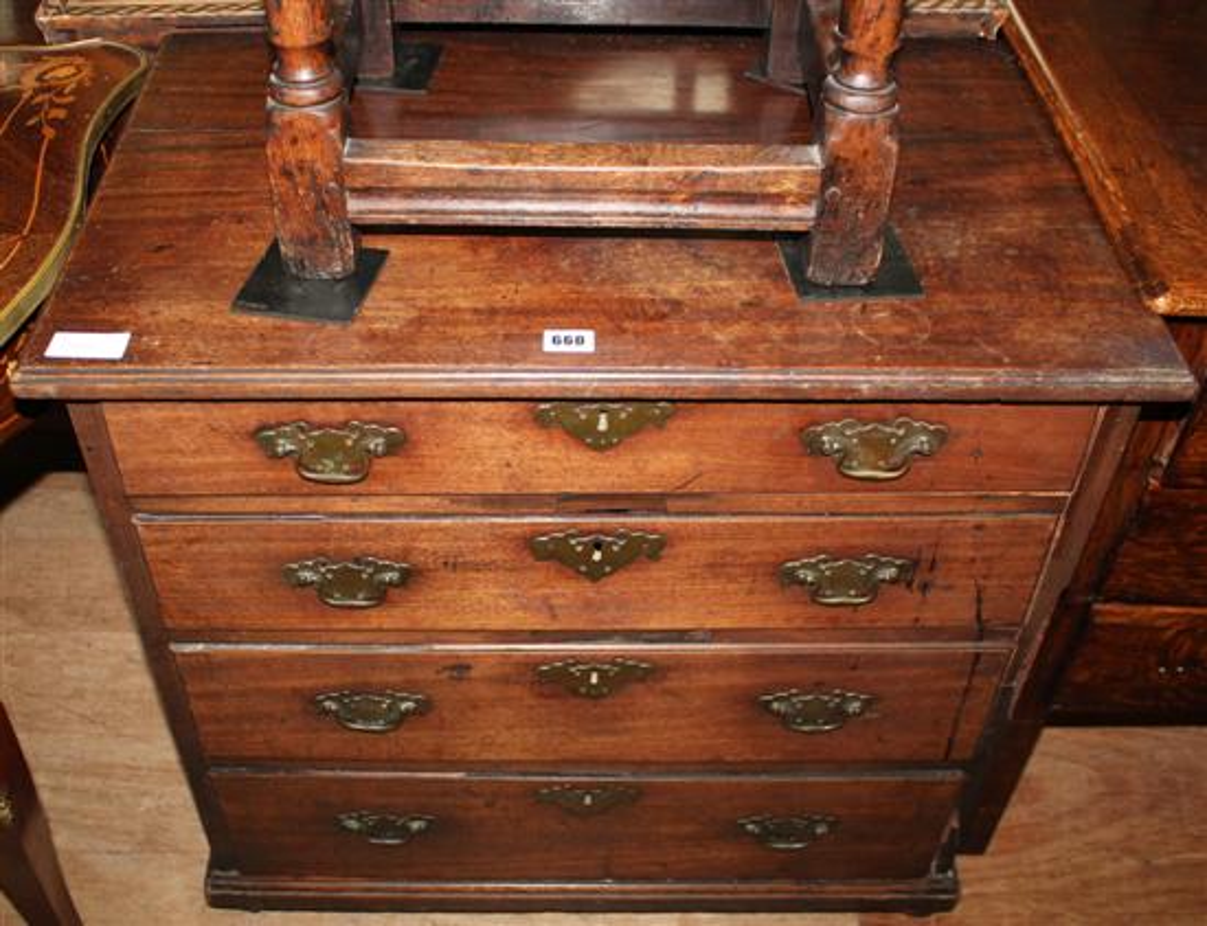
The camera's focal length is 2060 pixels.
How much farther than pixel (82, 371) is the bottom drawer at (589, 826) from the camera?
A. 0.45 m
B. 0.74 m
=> A. 0.45 m
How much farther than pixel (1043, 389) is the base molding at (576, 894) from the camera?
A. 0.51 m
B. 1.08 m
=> A. 0.51 m
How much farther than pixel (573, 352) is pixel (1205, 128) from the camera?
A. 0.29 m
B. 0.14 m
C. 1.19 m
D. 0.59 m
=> A. 0.29 m
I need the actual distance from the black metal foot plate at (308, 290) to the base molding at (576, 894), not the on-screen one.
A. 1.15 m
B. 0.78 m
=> B. 0.78 m
